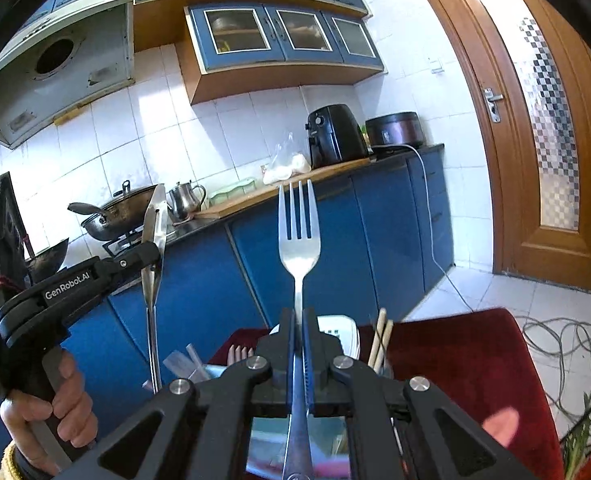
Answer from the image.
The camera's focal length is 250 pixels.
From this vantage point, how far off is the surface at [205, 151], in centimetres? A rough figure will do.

106 centimetres

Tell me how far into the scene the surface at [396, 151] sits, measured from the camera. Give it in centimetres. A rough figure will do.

107 centimetres

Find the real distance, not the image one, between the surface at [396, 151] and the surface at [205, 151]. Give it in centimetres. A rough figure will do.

90 centimetres

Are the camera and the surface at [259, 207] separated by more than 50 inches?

No

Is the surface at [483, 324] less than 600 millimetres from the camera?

Yes

